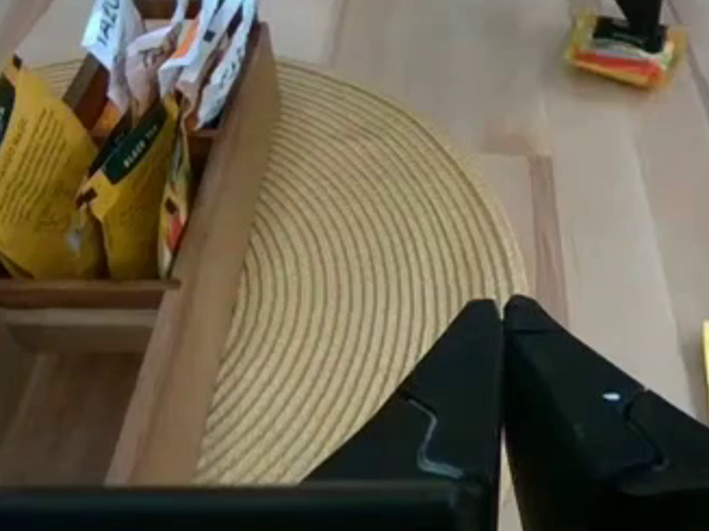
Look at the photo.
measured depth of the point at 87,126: 31.5 cm
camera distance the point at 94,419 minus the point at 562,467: 19.5 cm
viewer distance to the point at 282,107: 37.8 cm
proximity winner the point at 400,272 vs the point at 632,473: the point at 632,473
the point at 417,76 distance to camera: 39.1 cm
